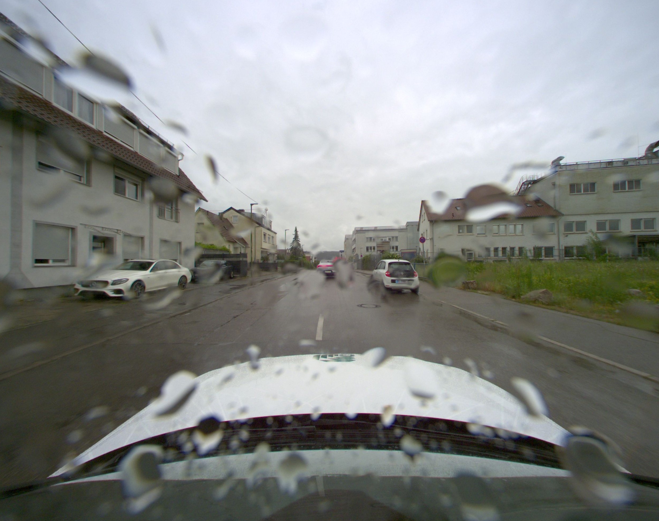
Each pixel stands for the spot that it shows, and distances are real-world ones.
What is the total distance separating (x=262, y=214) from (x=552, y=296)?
122ft

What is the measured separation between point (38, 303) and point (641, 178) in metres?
54.1

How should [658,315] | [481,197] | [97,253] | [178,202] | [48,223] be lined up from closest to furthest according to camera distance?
1. [658,315]
2. [48,223]
3. [97,253]
4. [178,202]
5. [481,197]

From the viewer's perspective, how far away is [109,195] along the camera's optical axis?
11939 millimetres

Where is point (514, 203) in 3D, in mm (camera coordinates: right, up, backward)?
(26480, 8037, -36826)

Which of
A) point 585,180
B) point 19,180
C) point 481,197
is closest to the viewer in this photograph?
point 19,180

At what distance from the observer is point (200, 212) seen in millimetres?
30595

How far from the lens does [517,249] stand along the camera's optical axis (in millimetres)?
29566

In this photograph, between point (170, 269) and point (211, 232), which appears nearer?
point (170, 269)

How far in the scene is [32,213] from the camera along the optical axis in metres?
8.82

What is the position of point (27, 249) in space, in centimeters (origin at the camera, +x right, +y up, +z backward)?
(-1018, 38, -870)

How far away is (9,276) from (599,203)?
167ft

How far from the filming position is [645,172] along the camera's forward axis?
1233 inches

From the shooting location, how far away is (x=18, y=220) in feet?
27.6

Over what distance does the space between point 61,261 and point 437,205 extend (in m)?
41.1

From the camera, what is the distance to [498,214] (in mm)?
34836

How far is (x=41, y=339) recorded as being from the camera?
16.2ft

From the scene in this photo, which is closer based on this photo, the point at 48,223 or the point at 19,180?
the point at 19,180

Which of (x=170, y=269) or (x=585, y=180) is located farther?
(x=585, y=180)

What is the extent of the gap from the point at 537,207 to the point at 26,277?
4739cm

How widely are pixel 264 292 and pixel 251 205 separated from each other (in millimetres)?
11789

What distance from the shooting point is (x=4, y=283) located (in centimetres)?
810

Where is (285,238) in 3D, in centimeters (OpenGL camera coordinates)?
(-657, 324, -3824)
